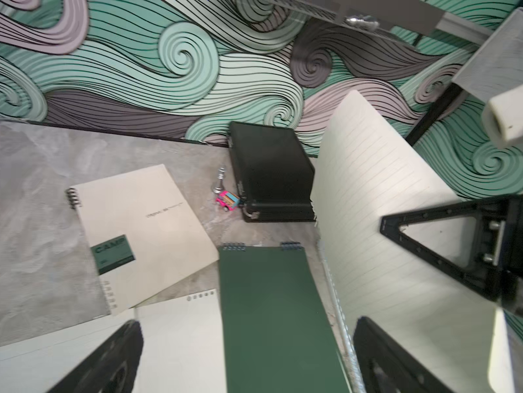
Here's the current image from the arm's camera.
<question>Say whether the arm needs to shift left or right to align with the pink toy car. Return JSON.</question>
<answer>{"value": "left"}</answer>
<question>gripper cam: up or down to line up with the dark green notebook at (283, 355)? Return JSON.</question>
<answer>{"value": "down"}</answer>
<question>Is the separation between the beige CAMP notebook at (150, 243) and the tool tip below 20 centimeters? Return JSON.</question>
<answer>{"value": false}</answer>
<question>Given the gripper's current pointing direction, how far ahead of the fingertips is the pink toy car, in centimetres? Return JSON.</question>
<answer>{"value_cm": 36.4}</answer>
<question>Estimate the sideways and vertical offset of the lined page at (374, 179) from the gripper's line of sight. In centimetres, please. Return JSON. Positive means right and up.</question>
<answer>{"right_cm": 11.8, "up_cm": 1.3}</answer>
